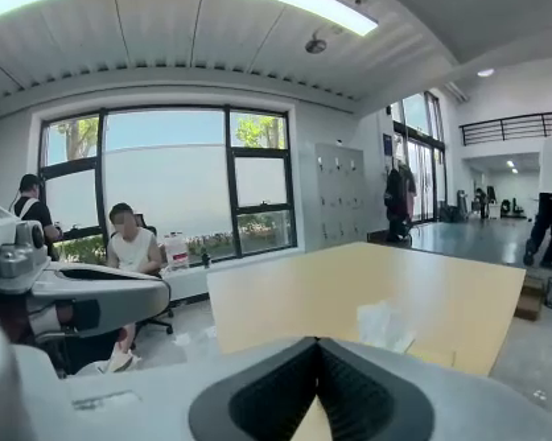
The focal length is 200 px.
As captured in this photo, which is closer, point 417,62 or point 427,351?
point 427,351

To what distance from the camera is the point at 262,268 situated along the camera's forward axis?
36.24 inches

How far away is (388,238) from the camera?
9.929 ft

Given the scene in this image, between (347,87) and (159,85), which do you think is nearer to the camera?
(159,85)

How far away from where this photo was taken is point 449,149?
3.80 m

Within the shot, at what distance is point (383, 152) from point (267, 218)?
98.63 inches

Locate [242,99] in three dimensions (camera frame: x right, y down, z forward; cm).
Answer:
(-47.7, -154.7, 243.4)

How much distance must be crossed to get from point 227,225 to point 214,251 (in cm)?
38.3

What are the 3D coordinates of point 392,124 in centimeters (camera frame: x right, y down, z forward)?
(226.4, -200.4, 340.0)

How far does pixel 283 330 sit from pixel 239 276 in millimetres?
445

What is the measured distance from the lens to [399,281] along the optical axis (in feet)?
1.88

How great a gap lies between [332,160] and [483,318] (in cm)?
236.0

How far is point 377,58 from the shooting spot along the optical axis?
1.83 meters

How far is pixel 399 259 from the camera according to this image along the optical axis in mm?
801

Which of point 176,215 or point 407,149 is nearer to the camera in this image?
point 176,215

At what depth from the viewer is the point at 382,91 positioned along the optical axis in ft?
7.93

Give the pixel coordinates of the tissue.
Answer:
[382, 325]

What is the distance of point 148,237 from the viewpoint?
1.64 meters
